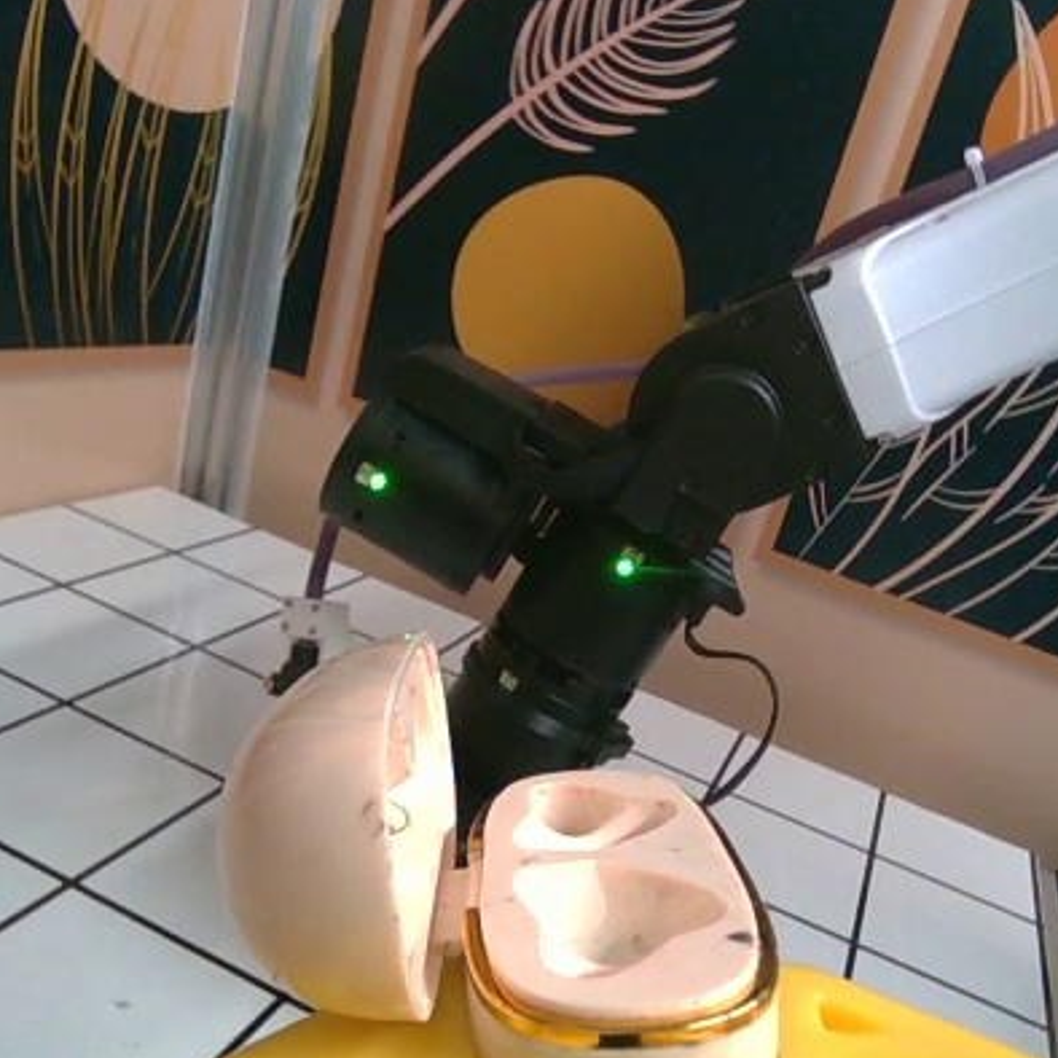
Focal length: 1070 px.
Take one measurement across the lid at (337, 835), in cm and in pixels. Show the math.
Actual span ≈ 2.7 cm
Edges: (329, 1008), (347, 654)
Apparent span = √((347 - 329)² + (1008 - 654)²) = 354 px
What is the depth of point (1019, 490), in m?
0.694
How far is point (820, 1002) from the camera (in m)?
0.081
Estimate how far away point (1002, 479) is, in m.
0.696
